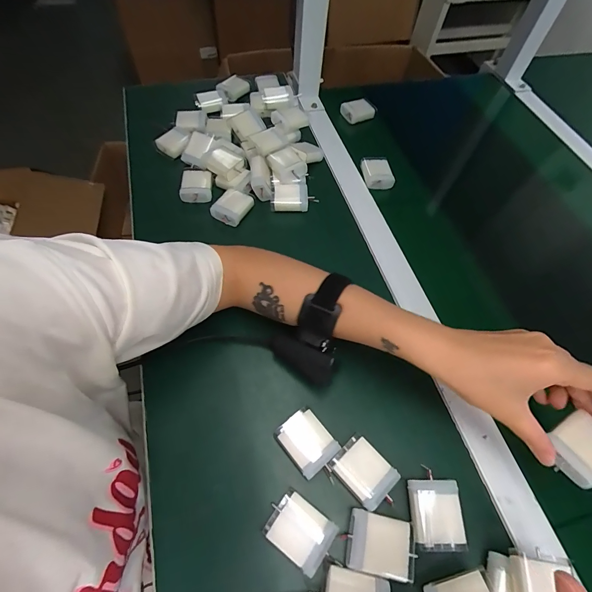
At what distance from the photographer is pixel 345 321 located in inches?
11.83

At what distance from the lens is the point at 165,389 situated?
1.091 feet

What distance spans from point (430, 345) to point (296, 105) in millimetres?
466

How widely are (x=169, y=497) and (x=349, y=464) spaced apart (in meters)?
0.163

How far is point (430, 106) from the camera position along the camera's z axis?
74.6cm

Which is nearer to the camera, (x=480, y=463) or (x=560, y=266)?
(x=480, y=463)

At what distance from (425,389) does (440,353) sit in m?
0.104

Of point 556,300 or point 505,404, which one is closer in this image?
point 505,404

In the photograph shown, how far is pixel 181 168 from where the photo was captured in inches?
19.51

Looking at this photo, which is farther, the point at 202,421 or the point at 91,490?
the point at 202,421

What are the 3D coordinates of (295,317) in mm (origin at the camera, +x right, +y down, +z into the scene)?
(0, 20, 319)

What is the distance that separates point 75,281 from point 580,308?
2.109m

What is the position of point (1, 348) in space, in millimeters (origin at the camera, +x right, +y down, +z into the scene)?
(-151, 27, 172)

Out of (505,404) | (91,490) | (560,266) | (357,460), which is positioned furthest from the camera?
(560,266)

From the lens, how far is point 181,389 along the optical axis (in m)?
0.336

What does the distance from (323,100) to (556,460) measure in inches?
25.26

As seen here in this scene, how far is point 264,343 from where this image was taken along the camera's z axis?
366 mm

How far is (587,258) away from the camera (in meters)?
1.543

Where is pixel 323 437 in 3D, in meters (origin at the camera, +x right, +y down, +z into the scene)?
(0.025, 0.131, 0.310)

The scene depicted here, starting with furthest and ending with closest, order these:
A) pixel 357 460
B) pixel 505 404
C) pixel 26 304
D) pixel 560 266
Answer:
pixel 560 266
pixel 357 460
pixel 505 404
pixel 26 304

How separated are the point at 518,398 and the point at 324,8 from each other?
22.43 inches

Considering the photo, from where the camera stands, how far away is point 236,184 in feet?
1.557

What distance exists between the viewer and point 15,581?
16.2 cm
